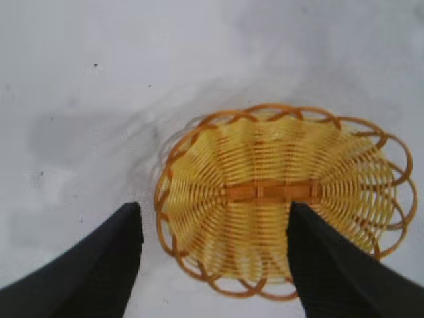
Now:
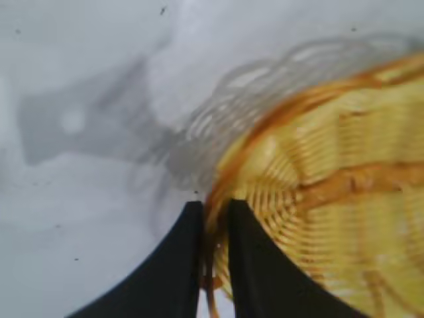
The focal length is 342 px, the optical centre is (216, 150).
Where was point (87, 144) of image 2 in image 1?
[95, 154]
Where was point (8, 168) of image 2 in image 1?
[46, 164]
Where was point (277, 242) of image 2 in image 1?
[204, 222]
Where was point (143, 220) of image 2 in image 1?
hidden
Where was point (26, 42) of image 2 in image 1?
[74, 95]
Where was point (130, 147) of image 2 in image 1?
[120, 159]
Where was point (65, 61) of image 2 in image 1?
[92, 106]
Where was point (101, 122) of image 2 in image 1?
[105, 142]
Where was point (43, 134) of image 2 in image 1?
[71, 145]
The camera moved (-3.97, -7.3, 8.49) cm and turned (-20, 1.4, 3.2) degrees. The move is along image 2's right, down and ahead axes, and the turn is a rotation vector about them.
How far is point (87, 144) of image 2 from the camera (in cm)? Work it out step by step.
In image 1: (95, 154)
Lens distortion: small
Without the rotation = (95, 154) rotated by (20, -1.4, -3.2) degrees = (75, 37)
Disparity in y = 37 - 144 = -107 px
Pixels from centre = 37 - 150 = -113 px
Depth = (focal length × move down - pixels from centre × move ahead) / disparity = (342 × (-7.3) - (-113) × 8.49) / (-107) = (-2496.6 - (-959.37)) / (-107) = -1537.23 / (-107) = 14.4 cm
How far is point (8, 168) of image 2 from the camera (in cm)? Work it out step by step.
In image 1: (46, 164)
Lens distortion: small
Without the rotation = (46, 164) rotated by (20, -1.4, -3.2) degrees = (25, 51)
Disparity in y = 51 - 168 = -117 px
Pixels from centre = 51 - 150 = -99 px
Depth = (focal length × move down - pixels from centre × move ahead) / disparity = (342 × (-7.3) - (-99) × 8.49) / (-117) = (-2496.6 - (-840.51)) / (-117) = -1656.09 / (-117) = 14.2 cm
